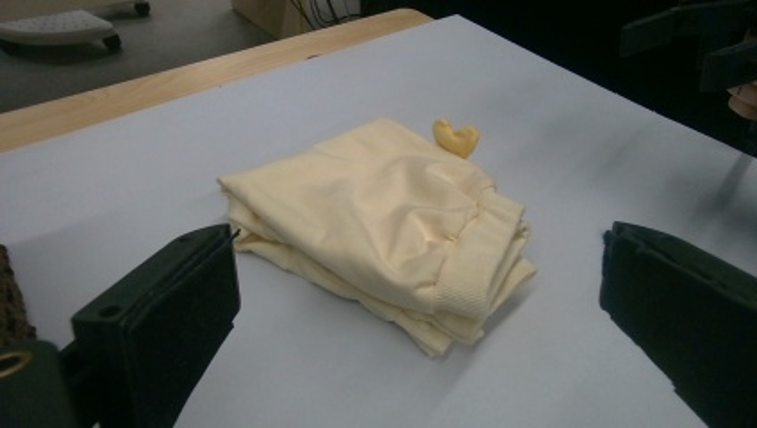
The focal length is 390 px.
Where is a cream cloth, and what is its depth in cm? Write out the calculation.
Location: (374, 214)
Edge pixels: (276, 162), (511, 292)
Apparent size = sqrt((511 - 276)^2 + (292 - 162)^2) = 269 px
Real size: about 18.9 cm
Depth = focal length * real size / apparent size = 390 * 18.9 / 269 = 27.4 cm
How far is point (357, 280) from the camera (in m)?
0.223
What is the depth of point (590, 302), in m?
0.278
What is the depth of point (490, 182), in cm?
26.4
